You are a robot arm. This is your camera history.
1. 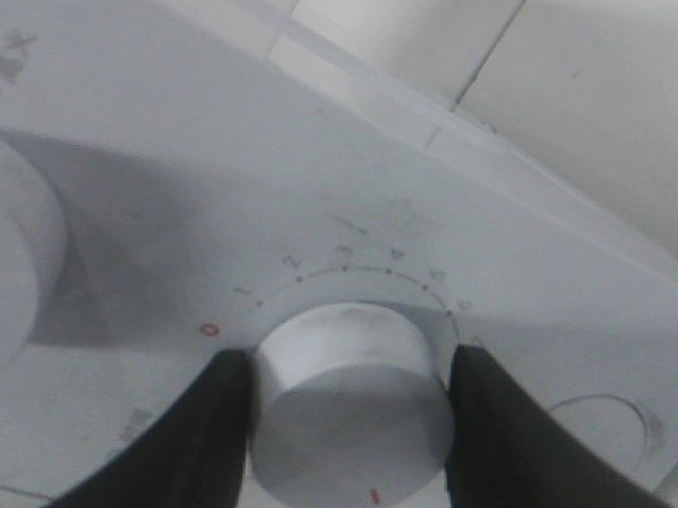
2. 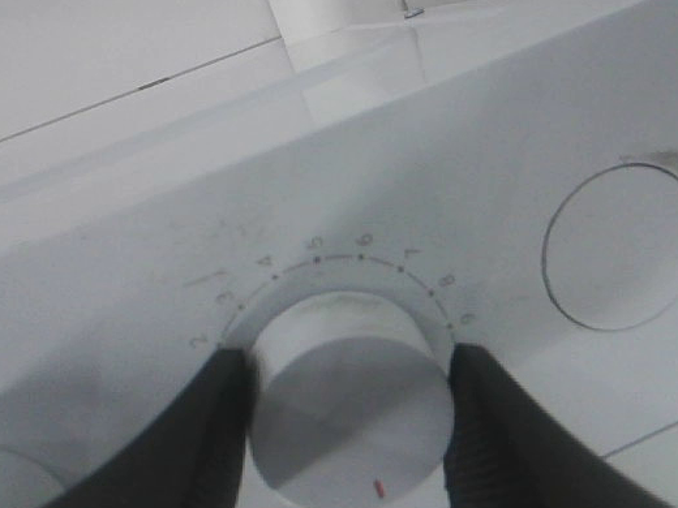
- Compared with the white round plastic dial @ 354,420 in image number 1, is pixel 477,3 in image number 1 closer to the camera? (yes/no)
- No
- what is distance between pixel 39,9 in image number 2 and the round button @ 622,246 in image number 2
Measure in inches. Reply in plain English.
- Close to 19.5 in.
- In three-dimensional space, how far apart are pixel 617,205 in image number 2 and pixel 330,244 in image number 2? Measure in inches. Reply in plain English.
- approx 2.3 in
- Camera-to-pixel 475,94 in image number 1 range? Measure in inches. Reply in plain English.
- I'd estimate 15.4 in.
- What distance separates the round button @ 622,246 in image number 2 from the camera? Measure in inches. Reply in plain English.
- Depth: 5.2 in.
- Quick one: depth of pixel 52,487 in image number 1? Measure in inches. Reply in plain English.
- Somewhere near 5.0 in.
